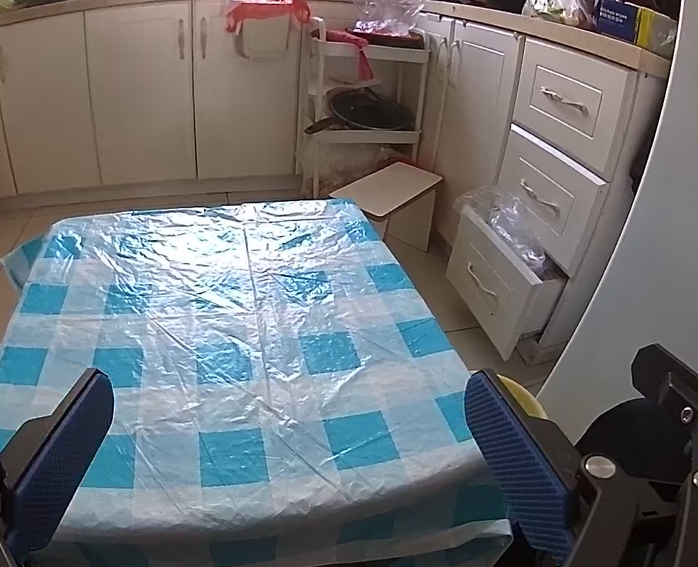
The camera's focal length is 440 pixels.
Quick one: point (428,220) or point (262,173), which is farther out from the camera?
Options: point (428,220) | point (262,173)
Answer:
point (262,173)
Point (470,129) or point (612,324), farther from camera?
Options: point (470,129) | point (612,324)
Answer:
point (470,129)
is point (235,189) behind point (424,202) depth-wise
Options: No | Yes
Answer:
Yes
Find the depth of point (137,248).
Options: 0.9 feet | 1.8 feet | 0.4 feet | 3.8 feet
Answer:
1.8 feet
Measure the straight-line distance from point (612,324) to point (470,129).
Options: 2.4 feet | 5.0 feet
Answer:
2.4 feet
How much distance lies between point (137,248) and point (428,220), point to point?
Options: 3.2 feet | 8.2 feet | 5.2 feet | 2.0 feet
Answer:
3.2 feet
